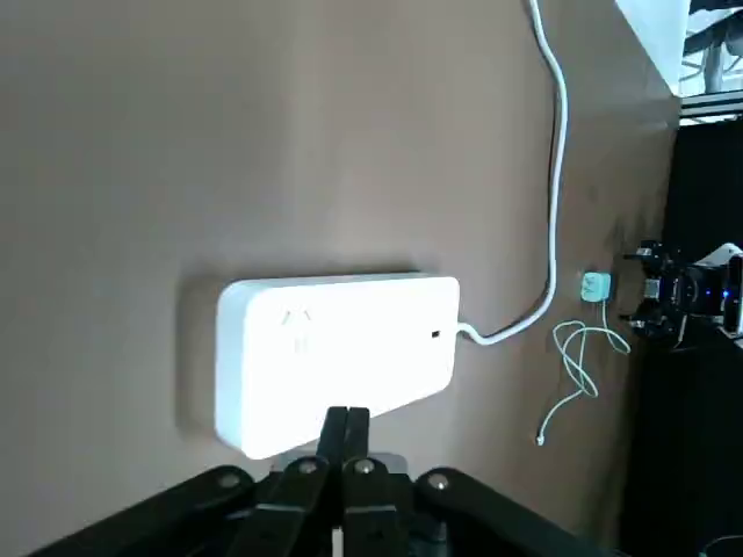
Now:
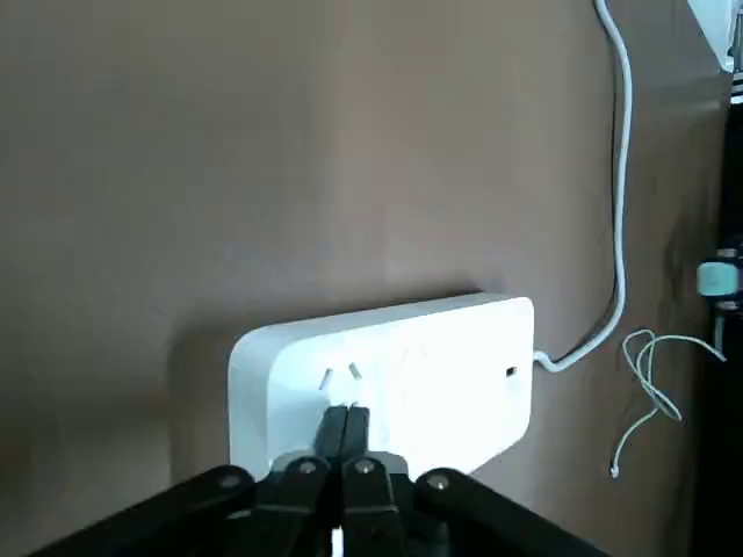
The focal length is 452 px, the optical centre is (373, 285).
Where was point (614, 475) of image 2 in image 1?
[540, 443]
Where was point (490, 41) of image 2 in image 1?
[438, 68]
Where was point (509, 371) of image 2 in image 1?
[434, 334]
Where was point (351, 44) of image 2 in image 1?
[320, 72]
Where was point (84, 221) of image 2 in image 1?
[123, 194]
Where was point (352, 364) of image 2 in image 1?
[305, 311]
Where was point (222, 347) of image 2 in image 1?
[212, 293]
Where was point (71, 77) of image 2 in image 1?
[121, 96]
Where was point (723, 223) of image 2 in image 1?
[666, 232]
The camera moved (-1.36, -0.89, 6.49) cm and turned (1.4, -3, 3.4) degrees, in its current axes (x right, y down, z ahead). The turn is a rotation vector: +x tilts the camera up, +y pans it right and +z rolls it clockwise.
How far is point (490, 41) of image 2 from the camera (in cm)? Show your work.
Same point in image 1: (438, 68)
Lens distortion: small
Corrected for the turn = (438, 68) rotated by (-1.4, 3, -3.4) degrees = (449, 76)
Parallax in x = 449 - 490 = -41 px
Pixels from centre = 449 - 373 = 76 px
Depth = (focal length * move right - pixels from centre * move ahead) / parallax = (452 * (-1.36) - 76 * 6.49) / (-41) = (-614.72 - 493.24) / (-41) = -1107.96 / (-41) = 27.0 cm
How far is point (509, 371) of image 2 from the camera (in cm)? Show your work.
Same point in image 1: (434, 334)
Lens distortion: small
Corrected for the turn = (434, 334) rotated by (-1.4, 3, -3.4) degrees = (462, 341)
Parallax in x = 462 - 509 = -47 px
Pixels from centre = 462 - 373 = 89 px
Depth = (focal length * move right - pixels from centre * move ahead) / parallax = (452 * (-1.36) - 89 * 6.49) / (-47) = (-614.72 - 577.61) / (-47) = -1192.33 / (-47) = 25.4 cm
